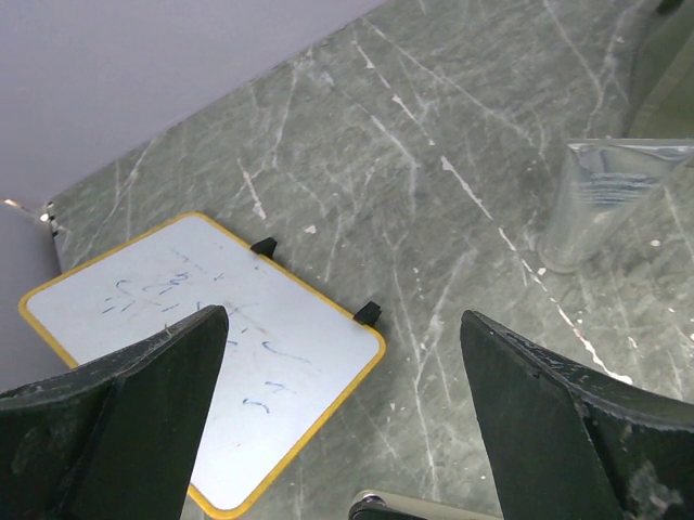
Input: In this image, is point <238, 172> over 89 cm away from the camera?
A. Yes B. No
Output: B
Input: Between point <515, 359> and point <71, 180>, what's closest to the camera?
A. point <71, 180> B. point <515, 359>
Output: B
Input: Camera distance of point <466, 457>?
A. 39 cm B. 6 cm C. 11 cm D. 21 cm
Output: A
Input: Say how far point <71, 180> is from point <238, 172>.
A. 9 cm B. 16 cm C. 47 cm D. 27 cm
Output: D
